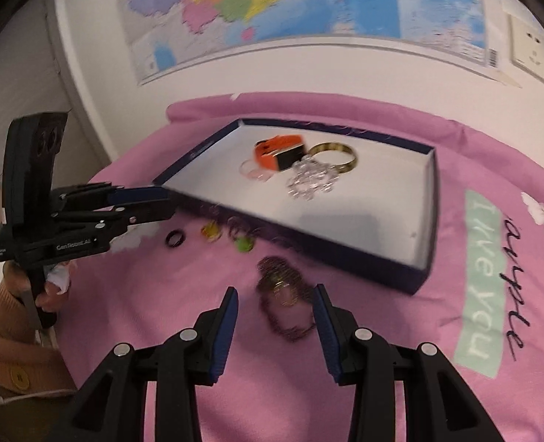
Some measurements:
> Which one is more in the foreground, the surface at (462,281) or the surface at (340,189)?
the surface at (462,281)
> which one is more distant the surface at (448,128) or the surface at (175,253)
the surface at (448,128)
> Determine the distance from the surface at (448,128) to the surface at (462,281). Write numbers in words.
twenty-four centimetres
